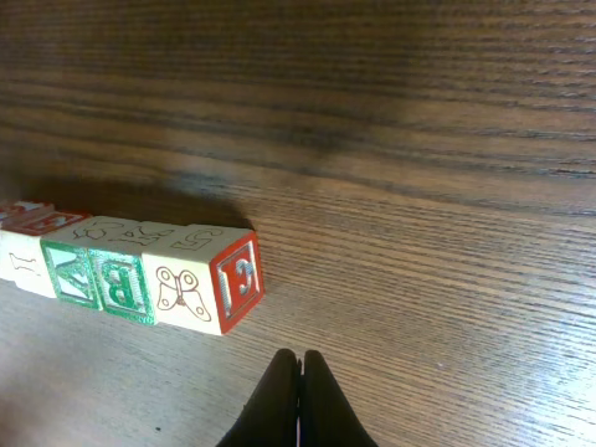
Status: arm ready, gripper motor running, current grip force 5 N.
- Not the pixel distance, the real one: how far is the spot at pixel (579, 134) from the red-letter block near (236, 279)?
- about 11.2 centimeters
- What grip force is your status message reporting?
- 5 N
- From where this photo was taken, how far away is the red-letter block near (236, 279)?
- about 14.5 centimeters
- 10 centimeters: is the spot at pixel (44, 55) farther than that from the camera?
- yes
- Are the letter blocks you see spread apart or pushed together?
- They are pushed together, side by side.
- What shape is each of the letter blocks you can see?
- A cube
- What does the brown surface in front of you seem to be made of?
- Wood
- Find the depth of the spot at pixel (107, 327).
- about 22.4 centimeters
